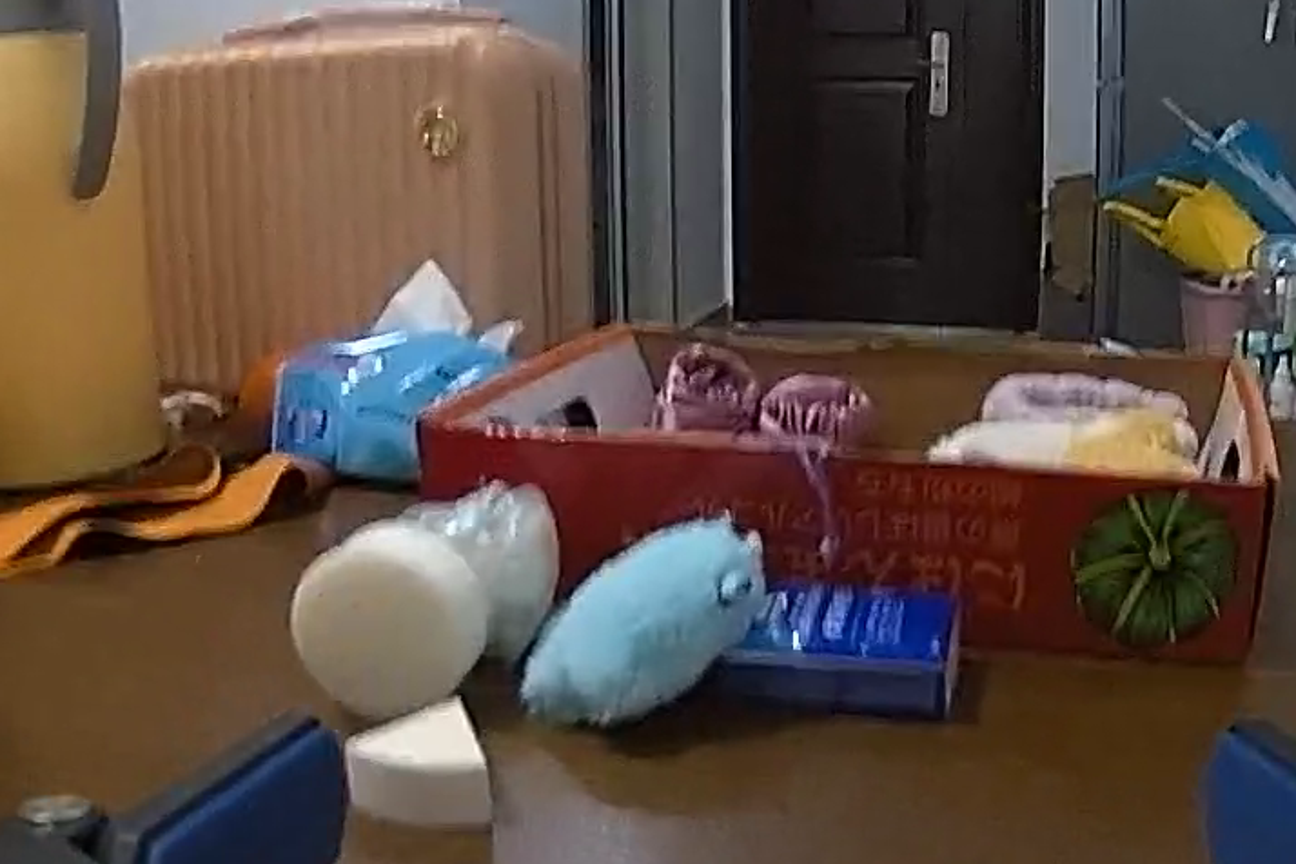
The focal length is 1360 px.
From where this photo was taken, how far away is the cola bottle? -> Not in frame.
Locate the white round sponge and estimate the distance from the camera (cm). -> 389,621, 40.7 cm
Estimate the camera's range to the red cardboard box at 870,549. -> 47.2 cm.
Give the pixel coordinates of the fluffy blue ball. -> 643,621
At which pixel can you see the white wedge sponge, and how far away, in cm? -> 420,757, 35.3 cm
